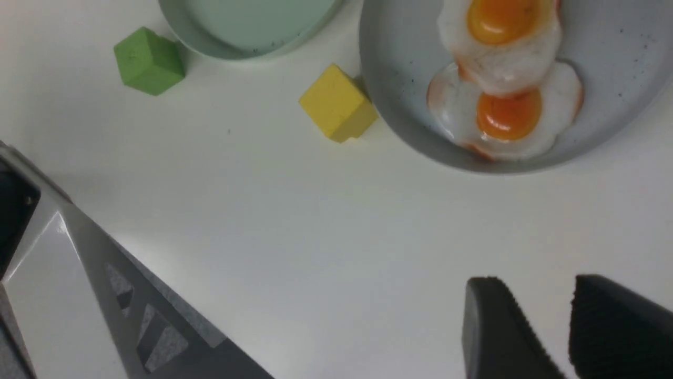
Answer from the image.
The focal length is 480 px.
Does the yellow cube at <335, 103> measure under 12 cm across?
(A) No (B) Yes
B
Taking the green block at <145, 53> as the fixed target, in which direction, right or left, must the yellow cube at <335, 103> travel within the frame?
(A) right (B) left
B
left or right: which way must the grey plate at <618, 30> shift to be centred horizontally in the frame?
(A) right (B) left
B
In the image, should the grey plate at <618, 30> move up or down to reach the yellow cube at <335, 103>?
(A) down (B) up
A
